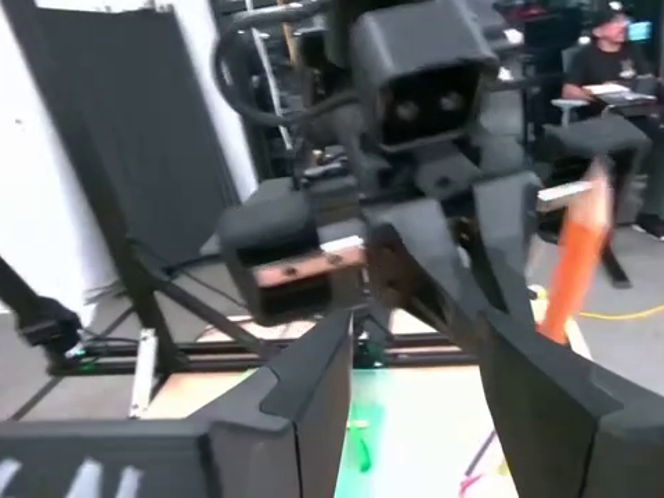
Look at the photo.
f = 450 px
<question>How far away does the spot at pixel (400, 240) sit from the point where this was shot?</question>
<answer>188 mm.</answer>
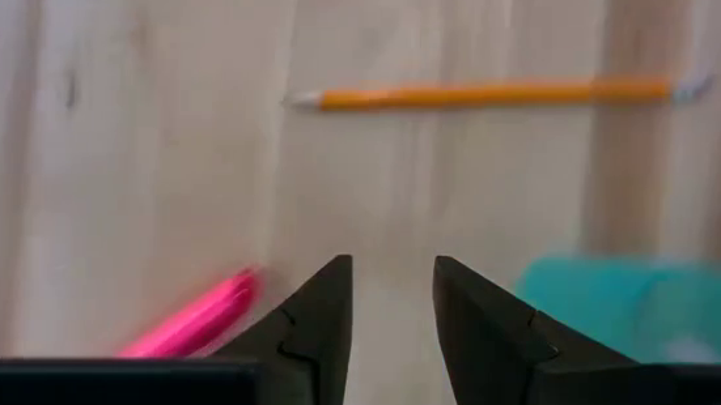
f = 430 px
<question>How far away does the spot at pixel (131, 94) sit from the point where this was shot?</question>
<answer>155 mm.</answer>
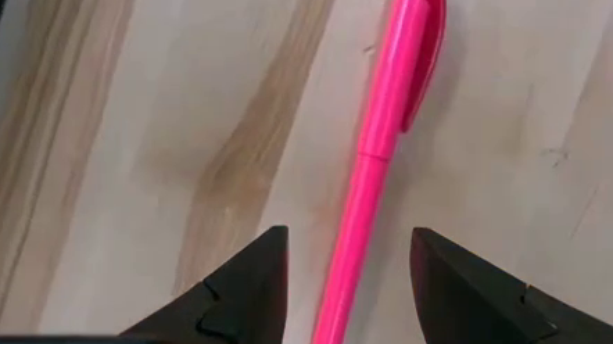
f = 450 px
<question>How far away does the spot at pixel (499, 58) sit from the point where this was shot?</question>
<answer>143 mm.</answer>
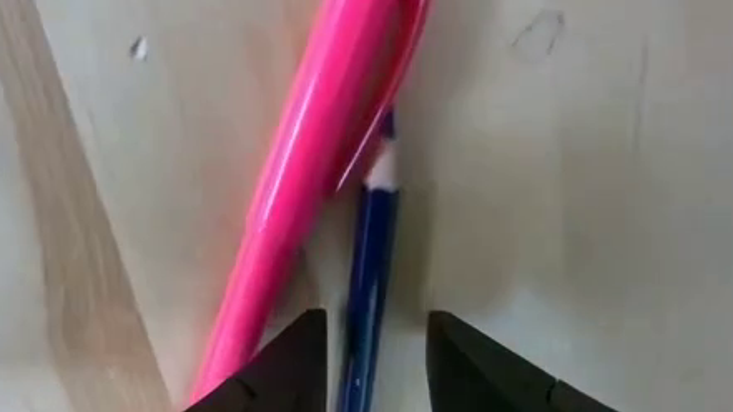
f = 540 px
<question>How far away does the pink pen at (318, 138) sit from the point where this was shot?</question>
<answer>95 mm.</answer>
